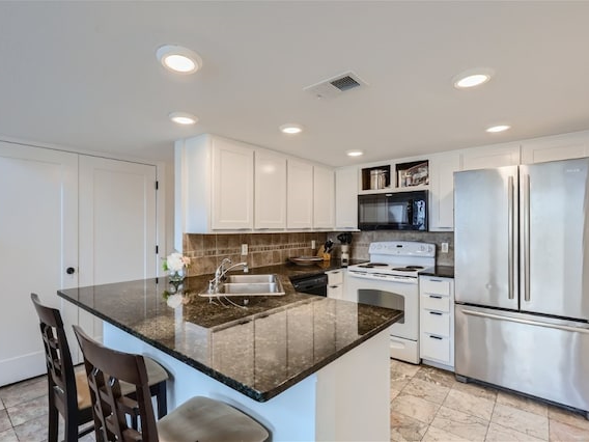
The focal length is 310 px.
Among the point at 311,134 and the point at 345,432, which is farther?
the point at 311,134

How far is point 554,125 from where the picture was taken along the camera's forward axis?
2.47 m

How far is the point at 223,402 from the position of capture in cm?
138

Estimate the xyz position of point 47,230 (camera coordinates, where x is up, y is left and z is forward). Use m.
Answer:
(-0.09, 2.32, 2.85)

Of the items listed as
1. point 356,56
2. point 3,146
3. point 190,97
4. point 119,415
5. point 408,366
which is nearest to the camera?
point 119,415

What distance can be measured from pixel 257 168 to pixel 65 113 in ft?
5.11

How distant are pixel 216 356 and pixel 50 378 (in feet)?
3.76

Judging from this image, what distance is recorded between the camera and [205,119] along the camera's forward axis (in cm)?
226

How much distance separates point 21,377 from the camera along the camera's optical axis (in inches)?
107

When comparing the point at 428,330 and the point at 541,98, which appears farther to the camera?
the point at 428,330

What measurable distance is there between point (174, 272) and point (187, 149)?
3.64 ft

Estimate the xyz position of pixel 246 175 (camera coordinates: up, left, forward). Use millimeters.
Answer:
(428, 461, 2936)

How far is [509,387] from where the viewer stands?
2610mm

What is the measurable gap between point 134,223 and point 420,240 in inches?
132

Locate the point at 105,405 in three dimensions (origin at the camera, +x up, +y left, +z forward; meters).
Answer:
(-0.63, 0.65, 1.04)

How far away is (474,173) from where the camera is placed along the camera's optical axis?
278 cm

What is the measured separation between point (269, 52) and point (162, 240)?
292 cm

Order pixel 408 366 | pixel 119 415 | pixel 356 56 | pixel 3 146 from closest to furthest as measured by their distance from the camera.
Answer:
pixel 119 415 → pixel 356 56 → pixel 3 146 → pixel 408 366

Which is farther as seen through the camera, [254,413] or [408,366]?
[408,366]

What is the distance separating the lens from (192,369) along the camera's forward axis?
5.15 feet

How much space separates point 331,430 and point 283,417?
18cm

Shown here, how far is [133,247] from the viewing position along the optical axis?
3443mm

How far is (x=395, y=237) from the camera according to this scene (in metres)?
4.02
